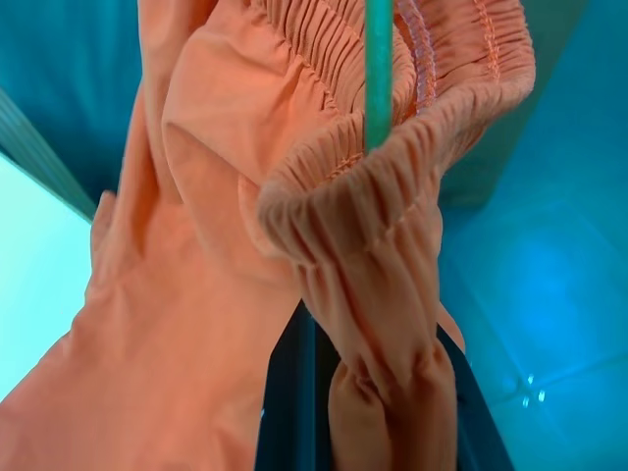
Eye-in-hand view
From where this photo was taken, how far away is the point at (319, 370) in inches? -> 2.5 inches
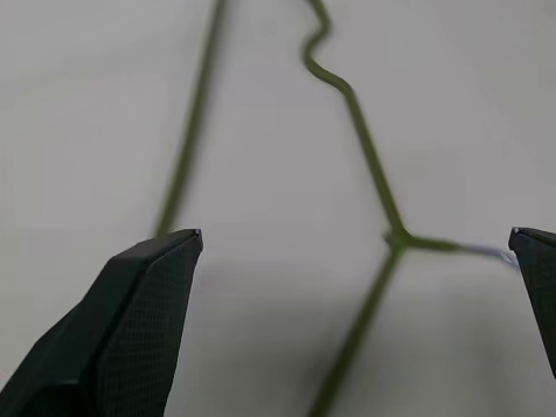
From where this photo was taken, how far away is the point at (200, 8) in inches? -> 8.5 inches
